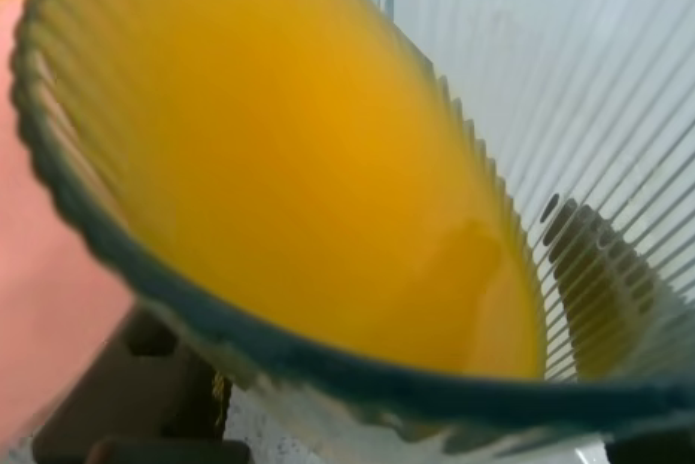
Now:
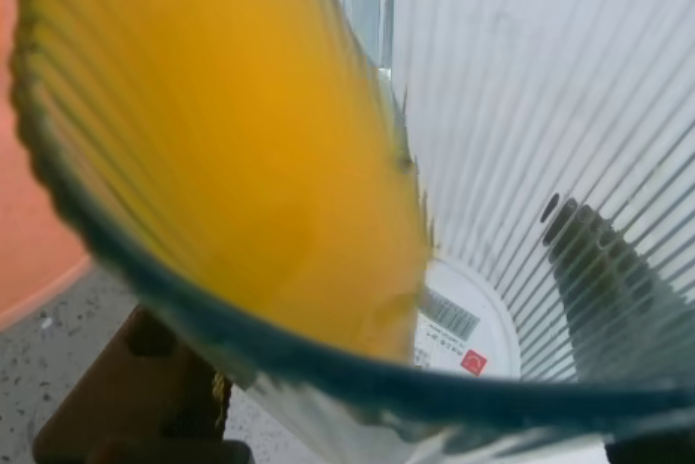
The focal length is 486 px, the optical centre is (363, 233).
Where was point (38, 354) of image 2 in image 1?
hidden
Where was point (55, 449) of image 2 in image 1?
on the gripper
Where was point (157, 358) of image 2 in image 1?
on the gripper
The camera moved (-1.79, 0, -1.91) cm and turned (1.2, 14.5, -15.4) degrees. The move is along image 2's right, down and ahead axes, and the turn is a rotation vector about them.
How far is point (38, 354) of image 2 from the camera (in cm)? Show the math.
In image 1: hidden, so can't triangulate
Depth by eye ≈ 16.1 cm
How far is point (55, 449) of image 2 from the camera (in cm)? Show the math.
In image 1: it moves with the camera, so can't triangulate
Depth by eye ≈ 6.4 cm
